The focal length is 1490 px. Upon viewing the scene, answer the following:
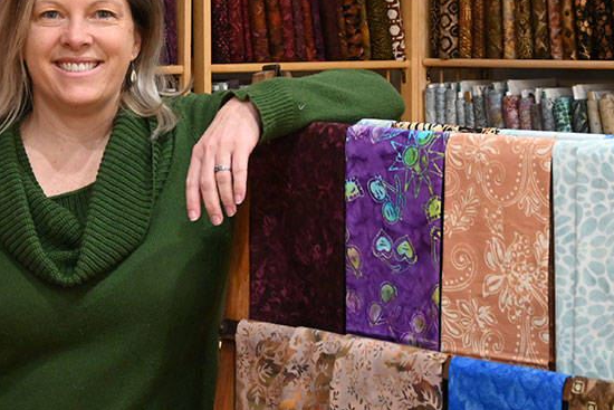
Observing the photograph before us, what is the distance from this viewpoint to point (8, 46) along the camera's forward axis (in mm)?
1821

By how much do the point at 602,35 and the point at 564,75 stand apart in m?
0.46

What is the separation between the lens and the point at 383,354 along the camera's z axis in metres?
1.49

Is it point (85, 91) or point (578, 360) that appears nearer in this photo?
point (578, 360)

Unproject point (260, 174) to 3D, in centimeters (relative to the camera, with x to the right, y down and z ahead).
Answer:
(-5, -3, 165)

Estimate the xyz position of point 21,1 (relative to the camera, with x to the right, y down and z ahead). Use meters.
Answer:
(-0.34, -0.25, 1.80)

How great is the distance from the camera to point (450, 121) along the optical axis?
12.0 ft

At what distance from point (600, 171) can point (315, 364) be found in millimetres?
389

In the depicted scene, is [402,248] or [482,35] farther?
[482,35]

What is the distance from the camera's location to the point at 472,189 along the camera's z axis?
4.73 feet

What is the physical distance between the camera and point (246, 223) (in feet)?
5.42

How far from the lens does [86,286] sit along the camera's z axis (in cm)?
172

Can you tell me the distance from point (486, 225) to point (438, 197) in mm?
64

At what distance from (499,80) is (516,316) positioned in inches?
98.3

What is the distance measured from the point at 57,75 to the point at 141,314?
11.7 inches

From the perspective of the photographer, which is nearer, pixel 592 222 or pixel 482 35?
pixel 592 222

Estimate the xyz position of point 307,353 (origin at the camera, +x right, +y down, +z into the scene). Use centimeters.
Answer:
(0, 16, 157)

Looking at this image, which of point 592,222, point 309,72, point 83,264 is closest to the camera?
point 592,222

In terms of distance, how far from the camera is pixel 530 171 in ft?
4.60

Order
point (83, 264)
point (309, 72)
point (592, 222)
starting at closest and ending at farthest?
point (592, 222)
point (83, 264)
point (309, 72)

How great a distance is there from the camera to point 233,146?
1.58 m

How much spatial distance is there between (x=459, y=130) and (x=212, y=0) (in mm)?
1930

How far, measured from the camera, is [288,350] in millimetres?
1586
